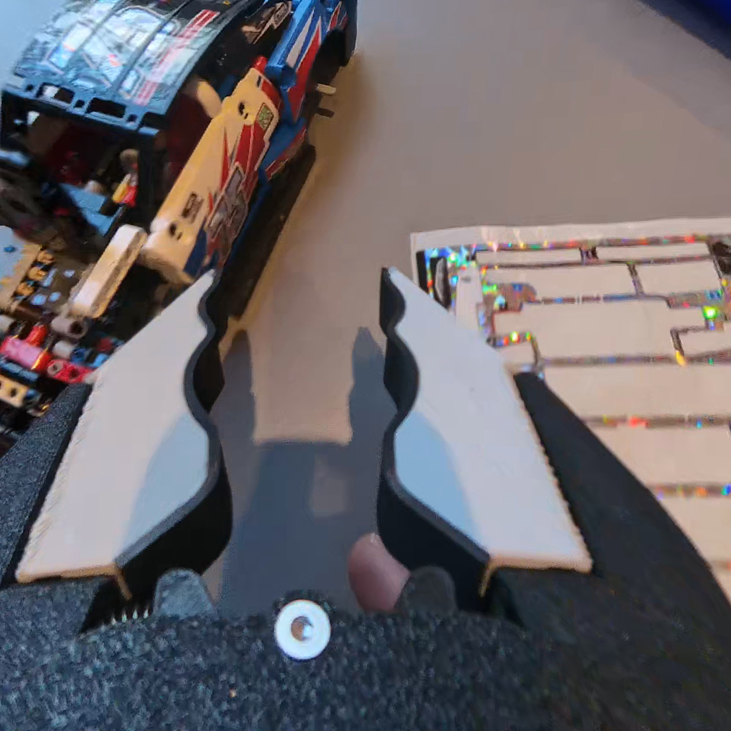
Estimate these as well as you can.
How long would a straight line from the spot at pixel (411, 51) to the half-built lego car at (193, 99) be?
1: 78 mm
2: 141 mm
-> 2
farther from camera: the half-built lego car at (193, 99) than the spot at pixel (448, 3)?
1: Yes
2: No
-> 2
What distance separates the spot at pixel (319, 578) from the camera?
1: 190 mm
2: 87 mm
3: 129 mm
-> 1
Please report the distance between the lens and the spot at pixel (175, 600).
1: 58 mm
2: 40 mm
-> 1
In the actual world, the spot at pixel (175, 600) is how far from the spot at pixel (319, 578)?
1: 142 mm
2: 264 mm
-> 1
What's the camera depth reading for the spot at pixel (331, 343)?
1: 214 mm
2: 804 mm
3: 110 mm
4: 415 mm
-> 1
